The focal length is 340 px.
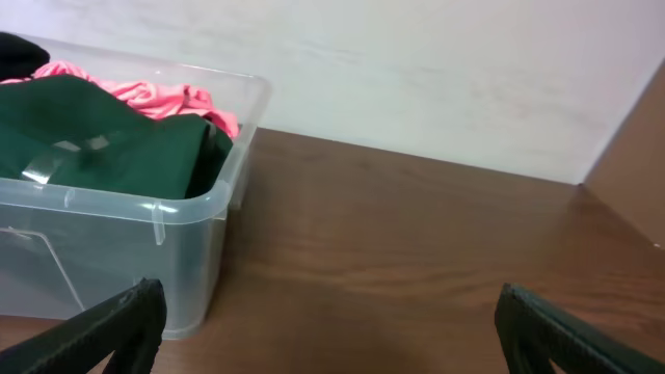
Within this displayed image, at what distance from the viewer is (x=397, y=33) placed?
0.54 m

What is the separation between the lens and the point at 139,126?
0.25m

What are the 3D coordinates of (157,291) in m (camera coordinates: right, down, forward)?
(-0.047, 0.029, 0.091)

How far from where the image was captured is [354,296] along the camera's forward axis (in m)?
0.32

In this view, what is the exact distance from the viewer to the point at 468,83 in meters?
0.58

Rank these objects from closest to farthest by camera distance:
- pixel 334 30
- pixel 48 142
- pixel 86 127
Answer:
pixel 48 142, pixel 86 127, pixel 334 30

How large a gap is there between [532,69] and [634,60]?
0.17 meters

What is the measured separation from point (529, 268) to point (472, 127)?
298 millimetres

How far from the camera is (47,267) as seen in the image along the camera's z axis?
204 mm

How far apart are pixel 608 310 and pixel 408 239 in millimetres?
227

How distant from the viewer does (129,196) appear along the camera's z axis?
0.17 metres

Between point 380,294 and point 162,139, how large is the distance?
23.5cm

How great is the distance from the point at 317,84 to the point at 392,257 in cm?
33.5

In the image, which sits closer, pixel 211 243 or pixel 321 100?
pixel 211 243

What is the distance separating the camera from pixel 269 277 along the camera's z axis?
1.048 ft

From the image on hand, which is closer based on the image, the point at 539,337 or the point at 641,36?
the point at 539,337

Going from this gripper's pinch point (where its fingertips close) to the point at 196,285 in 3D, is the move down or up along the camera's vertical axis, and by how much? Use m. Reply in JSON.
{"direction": "down", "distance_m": 0.033}

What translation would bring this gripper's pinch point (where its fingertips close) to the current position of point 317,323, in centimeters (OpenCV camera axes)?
(-1.0, 8.3, 19.1)

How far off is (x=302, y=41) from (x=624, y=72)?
549mm

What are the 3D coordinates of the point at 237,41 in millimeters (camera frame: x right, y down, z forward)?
(-148, -233, 540)

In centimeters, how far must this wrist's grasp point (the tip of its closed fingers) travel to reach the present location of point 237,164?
14.7

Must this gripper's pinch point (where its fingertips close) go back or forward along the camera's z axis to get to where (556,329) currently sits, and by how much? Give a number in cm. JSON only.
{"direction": "back", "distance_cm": 2.2}

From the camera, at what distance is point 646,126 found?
0.56m

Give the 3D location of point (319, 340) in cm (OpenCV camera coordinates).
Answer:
(-0.8, 12.6, 27.3)

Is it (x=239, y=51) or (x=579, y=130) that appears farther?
(x=579, y=130)

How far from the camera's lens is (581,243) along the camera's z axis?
47.7cm

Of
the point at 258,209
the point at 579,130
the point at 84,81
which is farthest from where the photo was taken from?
the point at 579,130
